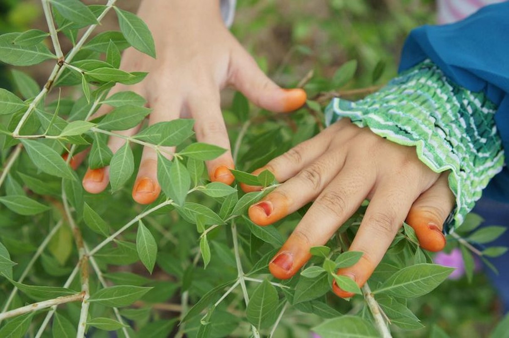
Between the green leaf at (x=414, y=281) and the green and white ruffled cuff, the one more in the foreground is the green leaf.
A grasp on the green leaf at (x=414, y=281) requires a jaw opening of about 1.5 centimeters.
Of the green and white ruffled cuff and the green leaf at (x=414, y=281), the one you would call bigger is the green and white ruffled cuff.
